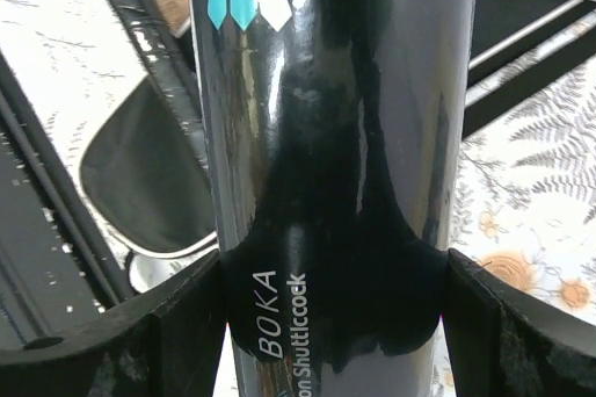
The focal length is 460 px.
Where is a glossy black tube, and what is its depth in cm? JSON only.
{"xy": [334, 22], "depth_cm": 8.2}
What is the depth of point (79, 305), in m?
0.316
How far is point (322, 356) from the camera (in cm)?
11.2
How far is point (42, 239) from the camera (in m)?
0.312
